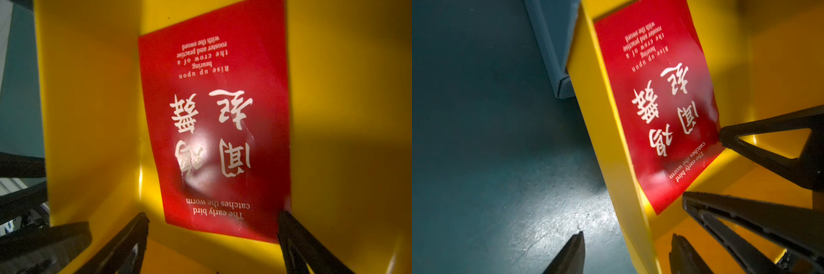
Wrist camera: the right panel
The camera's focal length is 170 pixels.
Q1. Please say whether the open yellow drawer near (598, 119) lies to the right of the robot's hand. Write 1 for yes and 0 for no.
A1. 0

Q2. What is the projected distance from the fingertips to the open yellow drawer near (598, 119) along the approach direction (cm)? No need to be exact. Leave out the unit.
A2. 2

